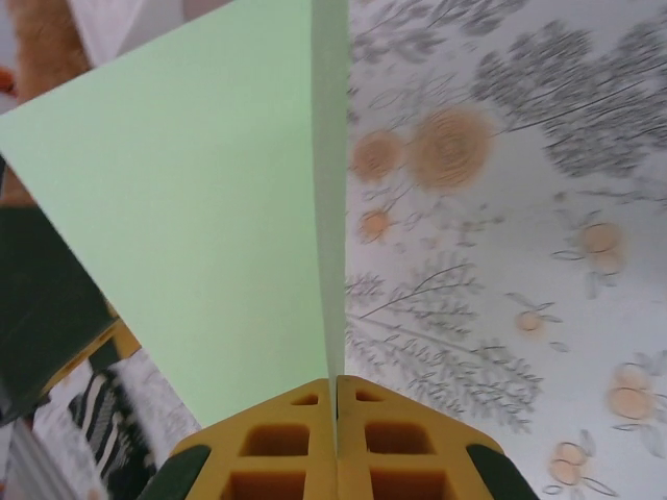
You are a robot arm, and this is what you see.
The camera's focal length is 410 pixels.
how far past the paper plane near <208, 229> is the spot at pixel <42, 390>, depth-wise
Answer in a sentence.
Compared with the paper plane near <208, 229>, the spot at pixel <42, 390> is farther from the lens by 2.7cm.
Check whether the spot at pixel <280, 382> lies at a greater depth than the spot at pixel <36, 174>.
yes
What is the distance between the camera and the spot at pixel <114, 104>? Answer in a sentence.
From the viewpoint of this photo, the spot at pixel <114, 104> is 7.9cm away.
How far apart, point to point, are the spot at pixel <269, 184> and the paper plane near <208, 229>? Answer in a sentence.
distance from the spot at pixel <269, 184> to the paper plane near <208, 229> is roughly 1.7cm
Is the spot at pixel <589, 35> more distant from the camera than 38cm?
no
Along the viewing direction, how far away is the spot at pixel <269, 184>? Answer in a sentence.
In camera coordinates, the spot at pixel <269, 184> has a depth of 8.7cm.
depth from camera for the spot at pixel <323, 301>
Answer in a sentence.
The camera sees the spot at pixel <323, 301> at a depth of 10.0cm.
